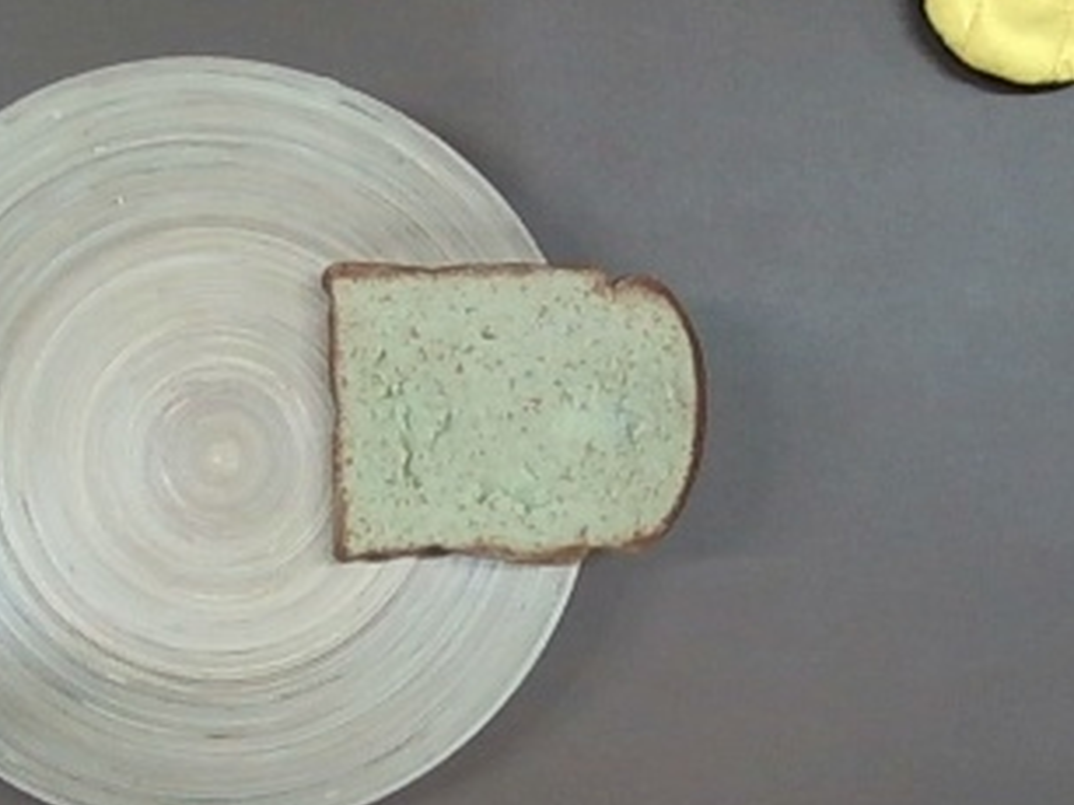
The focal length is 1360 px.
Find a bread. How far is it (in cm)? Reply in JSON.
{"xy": [516, 400], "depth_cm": 50.5}
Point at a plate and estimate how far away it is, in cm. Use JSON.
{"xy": [71, 383], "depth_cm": 54.9}
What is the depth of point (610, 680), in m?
0.572
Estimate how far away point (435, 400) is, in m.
0.514
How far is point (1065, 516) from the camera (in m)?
0.558
